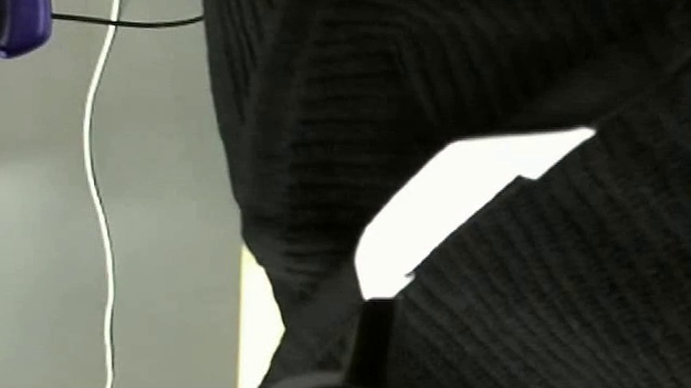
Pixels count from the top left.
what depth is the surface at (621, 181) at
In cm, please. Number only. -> 18
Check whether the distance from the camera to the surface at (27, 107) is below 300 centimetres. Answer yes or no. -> Yes
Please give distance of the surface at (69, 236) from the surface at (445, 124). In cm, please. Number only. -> 214
